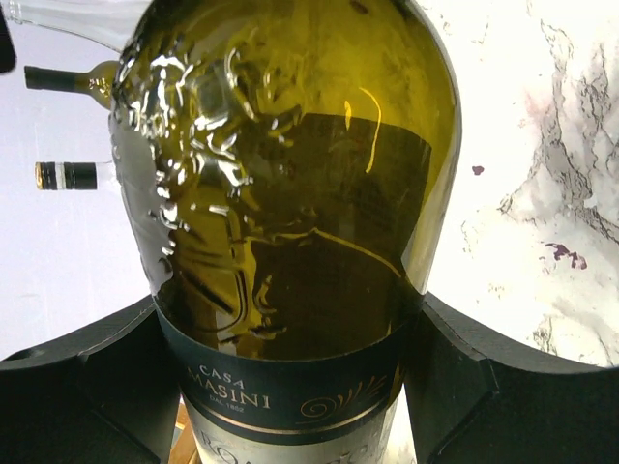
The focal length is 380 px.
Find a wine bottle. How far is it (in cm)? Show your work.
Location: (54, 176)
Endpoints: (77, 162), (77, 189)
Apparent size = 189 - 162 = 27 px
Real size ≈ 2.8 cm
Distance from the camera = focal length * real size / apparent size = 380 * 2.8 / 27 = 39.4 cm
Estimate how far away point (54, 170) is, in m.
0.38
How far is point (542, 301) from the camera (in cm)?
24.4
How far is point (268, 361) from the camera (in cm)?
7.8
